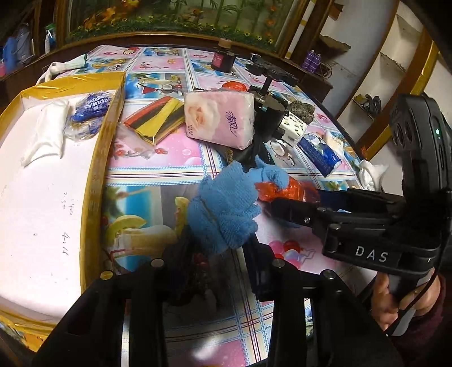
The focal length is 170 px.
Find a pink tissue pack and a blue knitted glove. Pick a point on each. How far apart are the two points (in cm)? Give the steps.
Pink tissue pack: pixel (217, 116), depth ~ 16.5 cm
Blue knitted glove: pixel (220, 216), depth ~ 10.3 cm
Difference in the image plane ~ 8.7 cm
Depth difference = 16.5 - 10.3 = 6.2 cm
Straight-line distance = sqrt(difference in the image plane**2 + depth difference**2) = sqrt(8.7**2 + 6.2**2) = 10.7 cm
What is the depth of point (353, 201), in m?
0.13
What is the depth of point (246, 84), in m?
0.37
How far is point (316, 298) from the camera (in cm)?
6.0
